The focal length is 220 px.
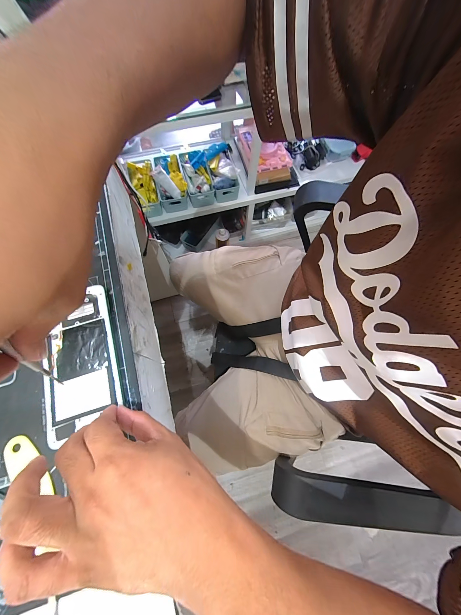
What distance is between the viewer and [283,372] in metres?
0.427

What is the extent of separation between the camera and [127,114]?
11.9 centimetres

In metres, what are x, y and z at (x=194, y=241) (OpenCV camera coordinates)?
(-0.189, -0.343, 1.143)

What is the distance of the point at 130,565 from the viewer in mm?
131

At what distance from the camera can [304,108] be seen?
203mm

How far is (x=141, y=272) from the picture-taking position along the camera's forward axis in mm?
390

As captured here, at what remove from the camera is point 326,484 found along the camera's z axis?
326 millimetres

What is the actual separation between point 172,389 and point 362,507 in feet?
2.572

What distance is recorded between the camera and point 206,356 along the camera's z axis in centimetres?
102.0

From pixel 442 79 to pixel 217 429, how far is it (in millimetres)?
526

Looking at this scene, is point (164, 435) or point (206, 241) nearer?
point (164, 435)

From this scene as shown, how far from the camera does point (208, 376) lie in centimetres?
99.1

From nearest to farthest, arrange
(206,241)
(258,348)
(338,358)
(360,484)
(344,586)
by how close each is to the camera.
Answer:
1. (344,586)
2. (338,358)
3. (360,484)
4. (258,348)
5. (206,241)

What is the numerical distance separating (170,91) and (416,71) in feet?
0.564

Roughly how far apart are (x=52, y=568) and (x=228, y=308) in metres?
0.414

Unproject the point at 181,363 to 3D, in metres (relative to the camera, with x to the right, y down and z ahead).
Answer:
(-0.226, 0.254, 1.000)

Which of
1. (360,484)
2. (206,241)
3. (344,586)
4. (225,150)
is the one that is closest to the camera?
(344,586)

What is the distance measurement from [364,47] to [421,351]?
0.724ft

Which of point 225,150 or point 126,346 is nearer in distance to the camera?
point 126,346

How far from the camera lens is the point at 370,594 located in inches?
6.60

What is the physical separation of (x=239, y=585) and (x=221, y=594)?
0.038ft

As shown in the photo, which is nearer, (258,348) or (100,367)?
(100,367)

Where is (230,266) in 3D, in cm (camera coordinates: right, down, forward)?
(0.1, -9.4, 50.2)
